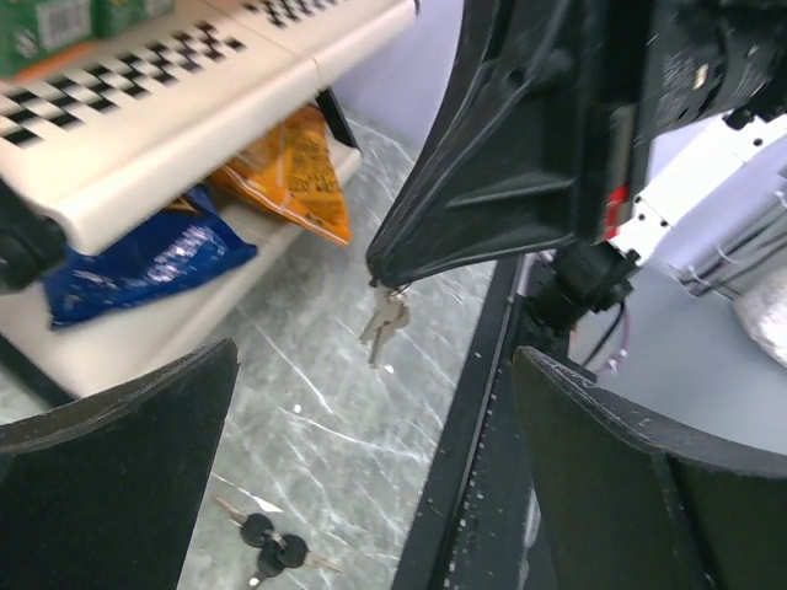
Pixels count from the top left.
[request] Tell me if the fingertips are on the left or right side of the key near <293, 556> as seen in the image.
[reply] Right.
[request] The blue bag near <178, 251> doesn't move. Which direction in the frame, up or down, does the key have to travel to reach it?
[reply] Up.
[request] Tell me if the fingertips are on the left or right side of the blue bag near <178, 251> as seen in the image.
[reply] Right.
